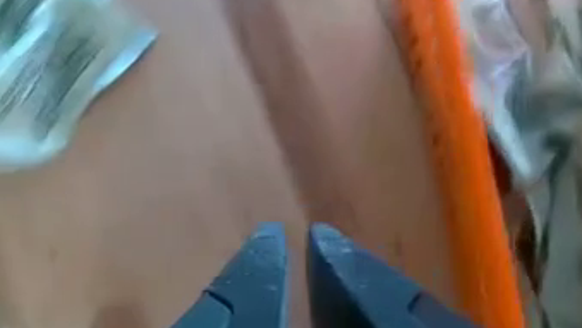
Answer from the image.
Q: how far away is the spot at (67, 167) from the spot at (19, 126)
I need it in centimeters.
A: 1.9 cm
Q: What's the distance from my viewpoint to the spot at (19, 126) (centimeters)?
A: 15.4 cm
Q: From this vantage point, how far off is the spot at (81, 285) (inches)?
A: 6.4 in
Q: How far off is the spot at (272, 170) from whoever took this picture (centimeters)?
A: 16.9 cm
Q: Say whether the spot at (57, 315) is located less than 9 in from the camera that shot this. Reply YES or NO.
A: YES
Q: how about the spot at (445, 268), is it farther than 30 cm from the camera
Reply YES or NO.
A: NO
